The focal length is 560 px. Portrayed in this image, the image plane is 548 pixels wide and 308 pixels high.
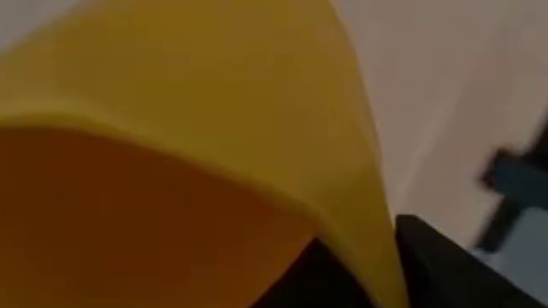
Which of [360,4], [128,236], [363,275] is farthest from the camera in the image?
[360,4]

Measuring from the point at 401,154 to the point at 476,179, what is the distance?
0.051m

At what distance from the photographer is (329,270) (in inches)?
3.13

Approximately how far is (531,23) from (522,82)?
0.032m

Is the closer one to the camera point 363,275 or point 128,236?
point 363,275

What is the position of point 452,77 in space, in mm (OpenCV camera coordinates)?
(93, -40, 285)

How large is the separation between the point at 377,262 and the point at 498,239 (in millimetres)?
290

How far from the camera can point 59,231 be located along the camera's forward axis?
135 millimetres

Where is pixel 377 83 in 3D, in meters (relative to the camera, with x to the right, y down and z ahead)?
(0.053, -0.036, 0.283)

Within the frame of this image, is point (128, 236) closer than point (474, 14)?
Yes

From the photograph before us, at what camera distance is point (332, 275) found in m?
0.078

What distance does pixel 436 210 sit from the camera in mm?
323

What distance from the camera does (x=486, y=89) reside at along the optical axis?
290mm

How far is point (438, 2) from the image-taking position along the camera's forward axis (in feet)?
0.872

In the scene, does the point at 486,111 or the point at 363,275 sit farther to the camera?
the point at 486,111

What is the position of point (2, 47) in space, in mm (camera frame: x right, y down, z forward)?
(-120, -47, 261)

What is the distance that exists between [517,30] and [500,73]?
0.079 ft

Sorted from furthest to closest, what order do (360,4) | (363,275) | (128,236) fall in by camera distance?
1. (360,4)
2. (128,236)
3. (363,275)

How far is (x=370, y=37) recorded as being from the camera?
0.271 meters

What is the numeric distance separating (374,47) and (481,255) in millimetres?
159

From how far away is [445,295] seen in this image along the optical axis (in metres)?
0.071

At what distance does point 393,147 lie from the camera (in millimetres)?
301

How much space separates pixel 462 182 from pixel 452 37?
0.088 m
